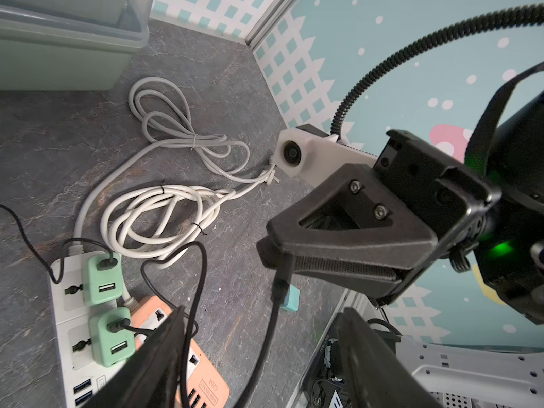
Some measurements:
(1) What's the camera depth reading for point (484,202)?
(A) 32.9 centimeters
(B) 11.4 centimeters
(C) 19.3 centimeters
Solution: B
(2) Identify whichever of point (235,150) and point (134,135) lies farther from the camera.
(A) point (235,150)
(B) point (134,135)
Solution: A
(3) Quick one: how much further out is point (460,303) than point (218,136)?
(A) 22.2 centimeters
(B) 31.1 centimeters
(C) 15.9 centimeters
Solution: A
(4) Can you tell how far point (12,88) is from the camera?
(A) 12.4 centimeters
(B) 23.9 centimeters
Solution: B
